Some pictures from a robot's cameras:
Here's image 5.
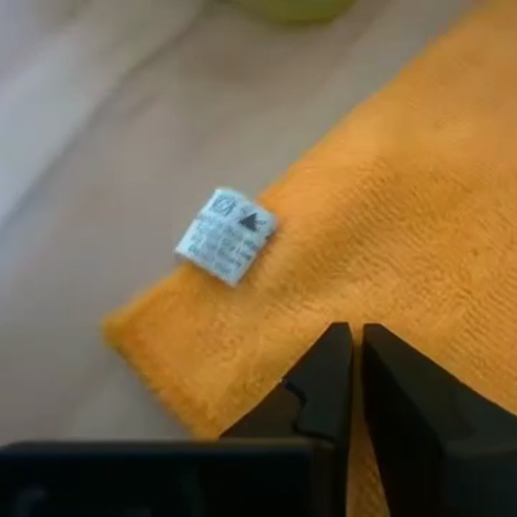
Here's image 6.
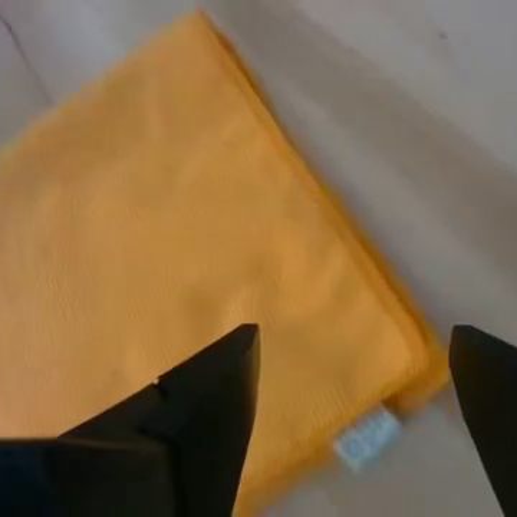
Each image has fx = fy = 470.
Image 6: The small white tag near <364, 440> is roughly 1.2 centimeters across.
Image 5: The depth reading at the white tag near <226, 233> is 11.0 centimeters.
